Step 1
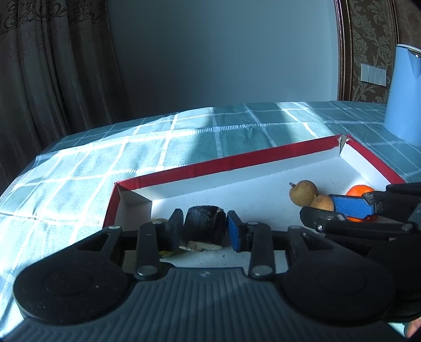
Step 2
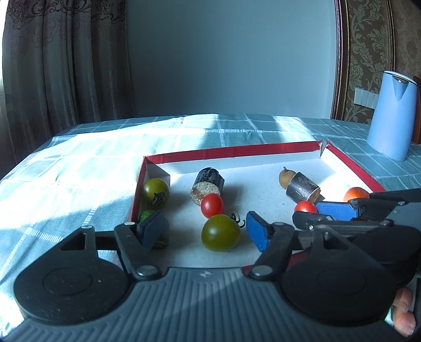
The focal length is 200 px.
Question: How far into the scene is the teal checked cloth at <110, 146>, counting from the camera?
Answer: 38.6 cm

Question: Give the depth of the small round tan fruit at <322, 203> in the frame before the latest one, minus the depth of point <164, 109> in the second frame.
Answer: -103.5 cm

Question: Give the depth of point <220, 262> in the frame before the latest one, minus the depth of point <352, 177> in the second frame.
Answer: -10.2 cm

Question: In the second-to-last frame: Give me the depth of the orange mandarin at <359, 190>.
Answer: 15.3 cm

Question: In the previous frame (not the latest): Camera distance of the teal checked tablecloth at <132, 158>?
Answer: 31.9 cm

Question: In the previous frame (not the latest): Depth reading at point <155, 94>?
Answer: 107.2 cm

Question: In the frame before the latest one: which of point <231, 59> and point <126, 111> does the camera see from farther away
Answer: point <126, 111>

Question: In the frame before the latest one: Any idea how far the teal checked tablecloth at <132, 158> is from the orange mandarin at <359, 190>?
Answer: 32.9 cm

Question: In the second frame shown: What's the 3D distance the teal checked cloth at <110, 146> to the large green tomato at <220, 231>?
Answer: 33.2 cm

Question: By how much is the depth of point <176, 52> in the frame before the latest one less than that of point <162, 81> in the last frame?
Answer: 18.7 cm

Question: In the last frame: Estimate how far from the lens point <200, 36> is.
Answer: 92.4 cm

